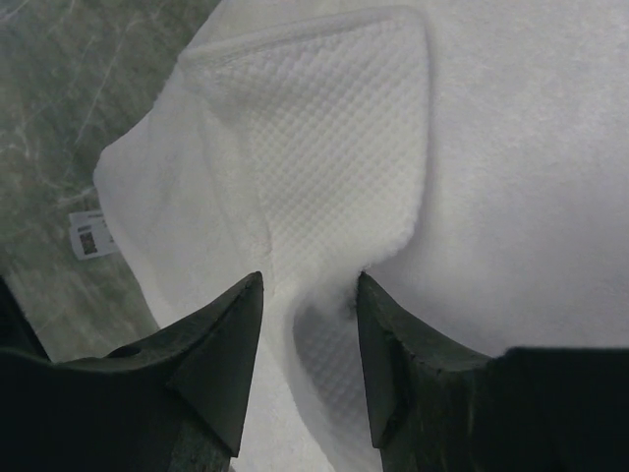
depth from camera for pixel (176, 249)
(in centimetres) I'd say 23.4 centimetres.
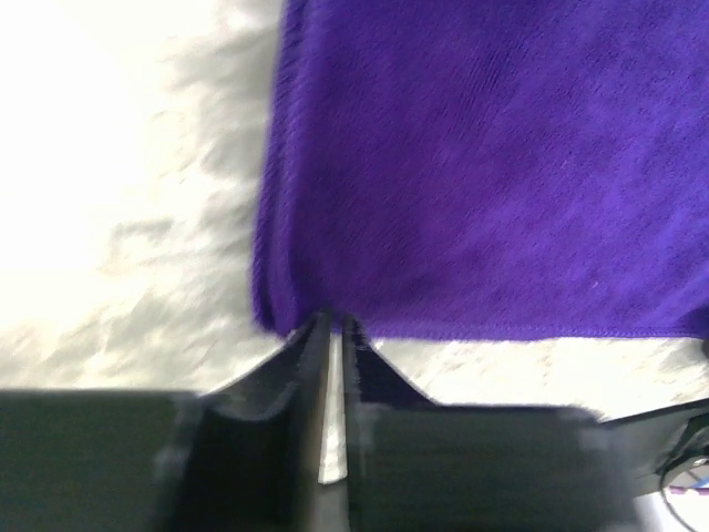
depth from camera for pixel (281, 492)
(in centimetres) I'd say 6.1 centimetres.
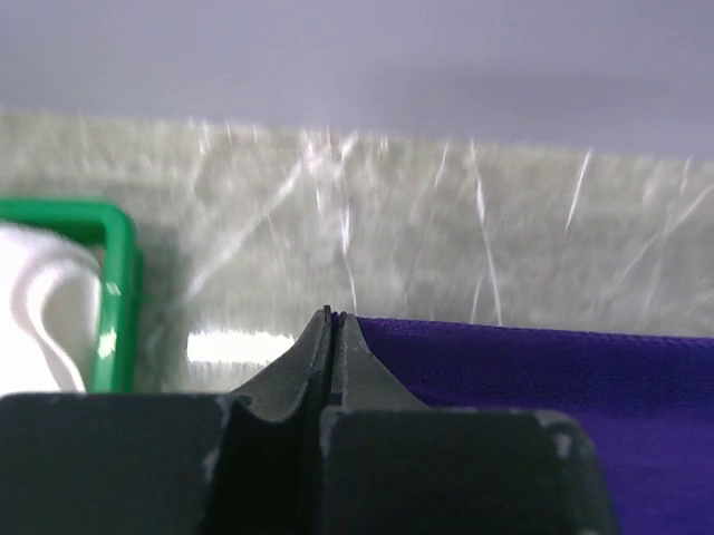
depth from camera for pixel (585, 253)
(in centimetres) I'd say 31.6 centimetres.
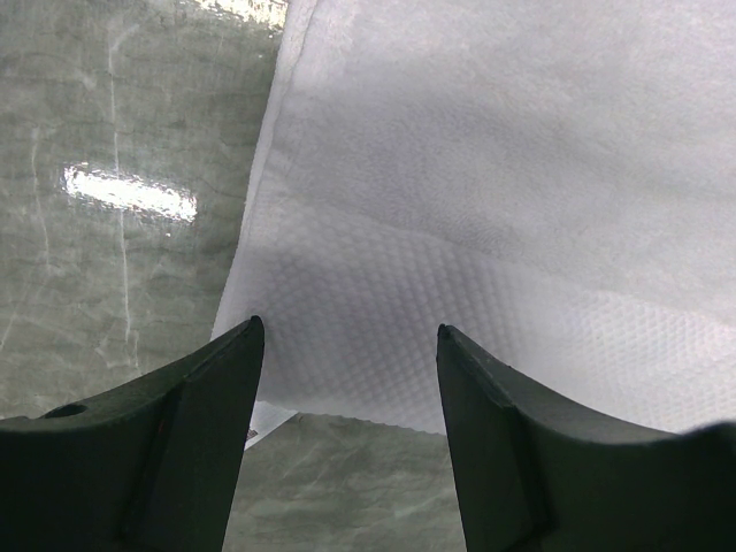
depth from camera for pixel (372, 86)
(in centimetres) I'd say 13.0 centimetres.
